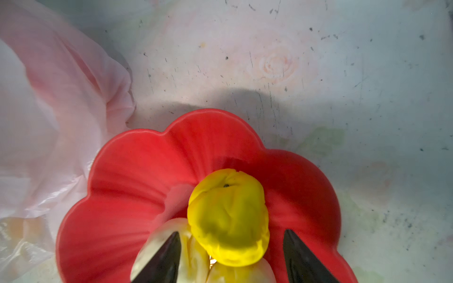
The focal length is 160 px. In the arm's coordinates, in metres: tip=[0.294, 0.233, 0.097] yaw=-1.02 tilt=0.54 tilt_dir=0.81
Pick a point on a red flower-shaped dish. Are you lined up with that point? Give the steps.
Red flower-shaped dish: at (150, 166)
Where the gripper would land: (232, 224)
Offset right in the image ~ -0.088 m
Offset up in the image ~ 0.036 m
Image right, in the arm's axes = (cos(yaw), sin(yaw)) = (cos(-1.02), sin(-1.02)) = (0.523, -0.852)
Image up, in the arm's axes = (-sin(yaw), cos(yaw)) = (0.852, 0.523)
Move = offset right * image right + offset up * image up = -0.088 * (0.523, -0.852) + 0.036 * (0.852, 0.523) = (-0.015, 0.094) m
Goal = tip + move = (0.294, 0.233) + (-0.015, 0.094) = (0.279, 0.327) m
Length of the move = sqrt((-0.015)**2 + 0.094**2) = 0.095 m
Lined up (within 0.02 m)? 0.095 >= 0.02, so no
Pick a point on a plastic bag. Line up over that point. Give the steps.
Plastic bag: at (66, 102)
Where the gripper would land: (232, 224)
Offset right in the image ~ -0.140 m
Offset up in the image ~ 0.088 m
Image right, in the arm's axes = (cos(yaw), sin(yaw)) = (cos(-1.02), sin(-1.02)) = (0.523, -0.852)
Image up, in the arm's axes = (-sin(yaw), cos(yaw)) = (0.852, 0.523)
Move = offset right * image right + offset up * image up = -0.140 * (0.523, -0.852) + 0.088 * (0.852, 0.523) = (0.002, 0.165) m
Goal = tip + move = (0.294, 0.233) + (0.002, 0.165) = (0.296, 0.398) m
Length of the move = sqrt(0.002**2 + 0.165**2) = 0.165 m
Lined up to begin with (within 0.02 m)? 0.165 >= 0.02, so no
